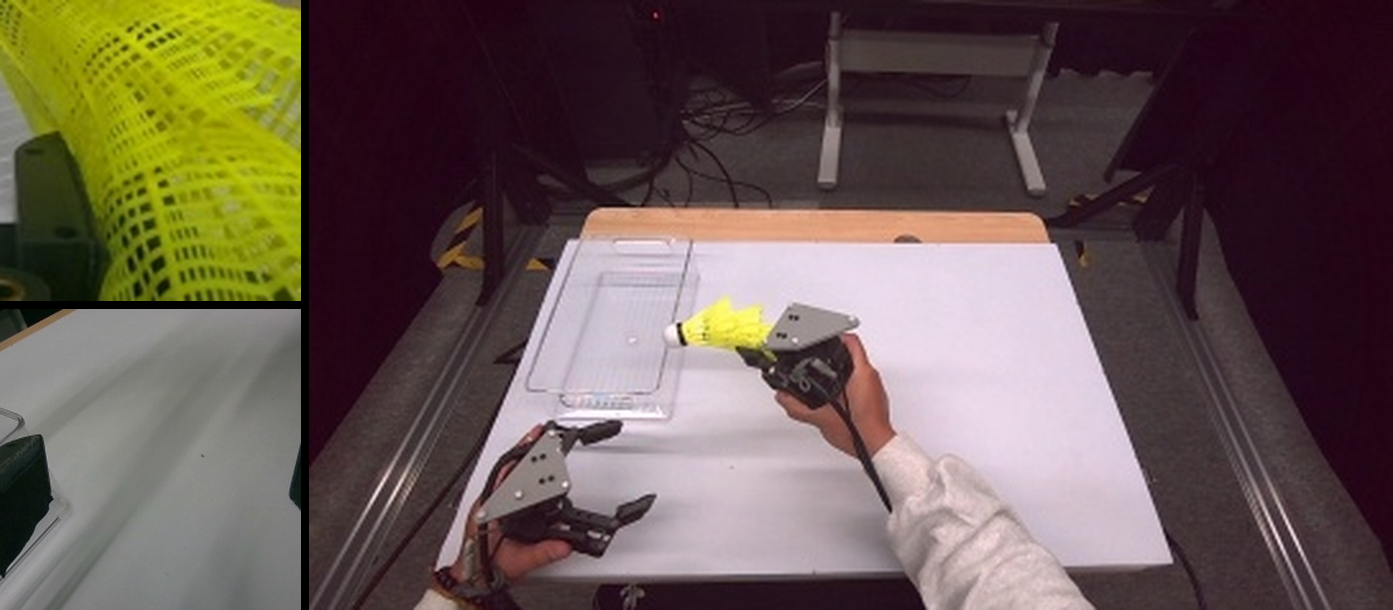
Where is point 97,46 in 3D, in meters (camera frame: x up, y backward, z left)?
(0.015, -0.096, 0.008)

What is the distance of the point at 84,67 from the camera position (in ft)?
0.310

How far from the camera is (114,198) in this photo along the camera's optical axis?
82mm

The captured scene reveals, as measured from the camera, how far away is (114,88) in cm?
9.2

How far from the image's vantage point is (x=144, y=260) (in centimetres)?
7.6

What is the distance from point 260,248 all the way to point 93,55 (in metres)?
0.037

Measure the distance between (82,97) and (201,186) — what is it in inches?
0.97

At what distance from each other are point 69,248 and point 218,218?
18mm

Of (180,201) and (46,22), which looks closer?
(180,201)

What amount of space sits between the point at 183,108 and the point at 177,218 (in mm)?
18

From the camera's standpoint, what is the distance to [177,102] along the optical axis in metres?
0.089

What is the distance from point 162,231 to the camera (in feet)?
0.248

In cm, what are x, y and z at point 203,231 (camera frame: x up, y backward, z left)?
(-0.9, -7.6, -0.6)

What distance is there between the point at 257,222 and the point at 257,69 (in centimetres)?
2.9

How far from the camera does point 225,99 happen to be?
91 mm

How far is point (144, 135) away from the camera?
86mm

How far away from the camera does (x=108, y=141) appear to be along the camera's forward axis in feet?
0.286

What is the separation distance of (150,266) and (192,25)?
41mm

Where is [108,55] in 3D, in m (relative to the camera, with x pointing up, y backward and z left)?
(0.014, -0.095, 0.006)
